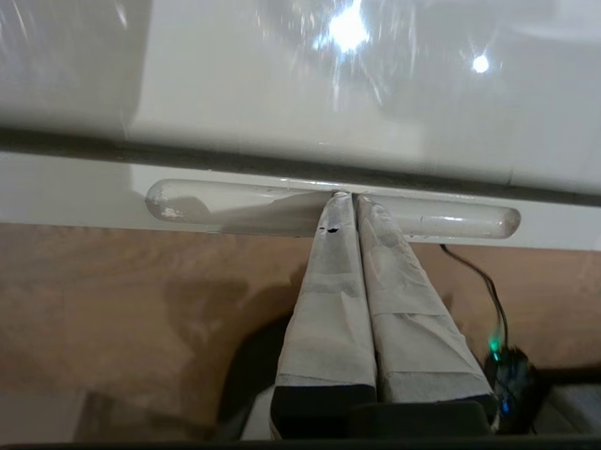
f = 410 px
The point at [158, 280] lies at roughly 0.821 metres from the camera.
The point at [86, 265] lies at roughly 0.773 metres from the camera.
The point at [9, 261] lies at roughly 0.741 metres from the camera.
